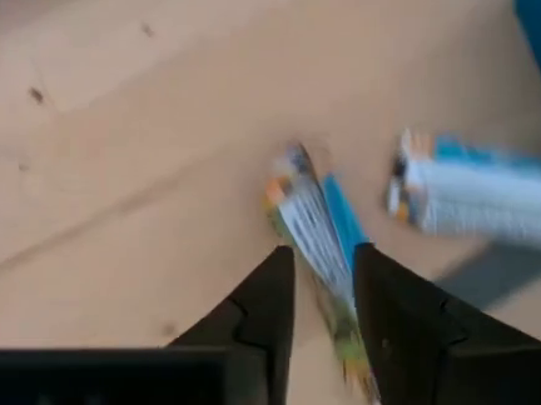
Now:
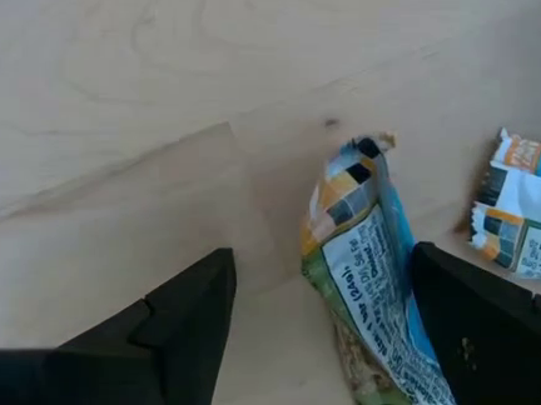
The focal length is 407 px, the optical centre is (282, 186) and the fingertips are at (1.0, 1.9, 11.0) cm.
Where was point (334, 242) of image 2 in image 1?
[286, 205]
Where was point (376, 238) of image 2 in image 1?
[313, 202]
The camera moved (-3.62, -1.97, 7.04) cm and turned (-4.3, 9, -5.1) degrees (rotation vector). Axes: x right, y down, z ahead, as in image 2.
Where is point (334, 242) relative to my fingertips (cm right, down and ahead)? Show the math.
In image 1: (286, 205)
Lens distortion: small
With the camera's turn undone = (286, 205) rotated by (4.3, -9, 5.1) degrees = (221, 172)
Parallax in x = 221 - 334 = -113 px
Pixels from centre = 221 - 282 = -61 px
Depth = (focal length · move right - pixels from centre · move ahead) / parallax = (407 · (-3.62) - (-61) · 7.04) / (-113) = (-1473.34 - (-429.44)) / (-113) = -1043.9 / (-113) = 9.2 cm
Right of the camera = (x - centre x) · depth / focal length = (334 - 282) · 9.2 / 407 = 1.2 cm
Down from the camera = (y - centre y) · depth / focal length = (242 - 186) · 9.2 / 407 = 1.3 cm
Offset = (right, down, depth) - fingertips = (1.2, 1.3, 9.2) - (1.0, 1.9, 11.0) = (0.2, -0.6, -1.8) cm
Between the fingers? maybe
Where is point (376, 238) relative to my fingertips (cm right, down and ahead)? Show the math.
In image 1: (313, 202)
Lens distortion: small
With the camera's turn undone = (313, 202) rotated by (4.3, -9, 5.1) degrees = (249, 171)
Parallax in x = 249 - 376 = -127 px
Pixels from centre = 249 - 282 = -33 px
Depth = (focal length · move right - pixels from centre · move ahead) / parallax = (407 · (-3.62) - (-33) · 7.04) / (-127) = (-1473.34 - (-232.32)) / (-127) = -1241.02 / (-127) = 9.8 cm
Right of the camera = (x - centre x) · depth / focal length = (376 - 282) · 9.8 / 407 = 2.3 cm
Down from the camera = (y - centre y) · depth / focal length = (238 - 186) · 9.8 / 407 = 1.3 cm
Offset = (right, down, depth) - fingertips = (2.3, 1.3, 9.8) - (1.0, 1.9, 11.0) = (1.3, -0.6, -1.2) cm
Between the fingers? maybe
